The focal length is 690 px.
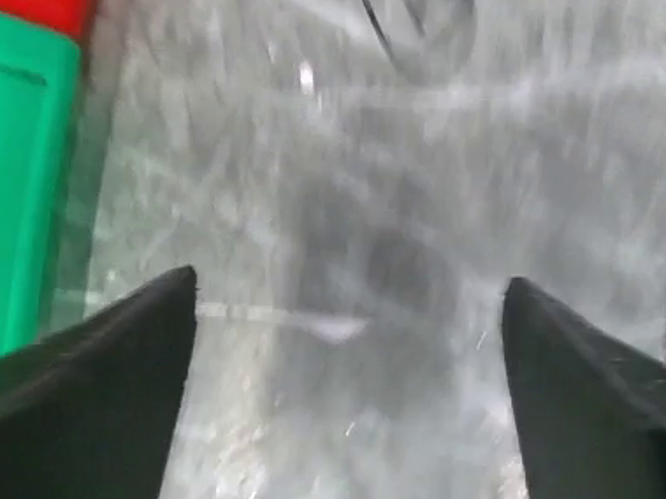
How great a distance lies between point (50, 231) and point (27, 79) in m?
0.047

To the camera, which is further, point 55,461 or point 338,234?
point 338,234

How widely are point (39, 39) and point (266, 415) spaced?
140mm

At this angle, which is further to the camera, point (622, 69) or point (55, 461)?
point (622, 69)

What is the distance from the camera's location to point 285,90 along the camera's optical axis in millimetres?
243

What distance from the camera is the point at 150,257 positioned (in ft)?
0.798

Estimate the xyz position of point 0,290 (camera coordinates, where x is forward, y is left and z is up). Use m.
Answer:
(0.209, 0.098, -0.012)

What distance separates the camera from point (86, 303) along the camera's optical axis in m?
0.244

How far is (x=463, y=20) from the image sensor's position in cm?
23.9

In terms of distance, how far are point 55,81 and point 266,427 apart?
131mm

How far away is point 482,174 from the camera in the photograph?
0.236 metres

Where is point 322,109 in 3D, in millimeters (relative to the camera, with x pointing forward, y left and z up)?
(241, 4, 49)

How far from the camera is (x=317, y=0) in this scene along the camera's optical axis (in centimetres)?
24.3

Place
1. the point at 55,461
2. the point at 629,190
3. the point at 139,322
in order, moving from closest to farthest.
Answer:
1. the point at 55,461
2. the point at 139,322
3. the point at 629,190

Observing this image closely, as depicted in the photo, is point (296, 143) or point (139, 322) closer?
point (139, 322)

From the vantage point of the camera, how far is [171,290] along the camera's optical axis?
0.448ft

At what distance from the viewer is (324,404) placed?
0.777 ft

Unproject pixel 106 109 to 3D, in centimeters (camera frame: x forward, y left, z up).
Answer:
(24.7, 8.0, 5.0)

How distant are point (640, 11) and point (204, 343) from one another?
0.634 feet

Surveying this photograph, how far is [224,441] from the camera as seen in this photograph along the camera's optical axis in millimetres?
239

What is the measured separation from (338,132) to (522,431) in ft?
0.450

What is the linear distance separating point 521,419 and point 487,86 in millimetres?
139

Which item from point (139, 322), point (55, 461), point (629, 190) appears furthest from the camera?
point (629, 190)
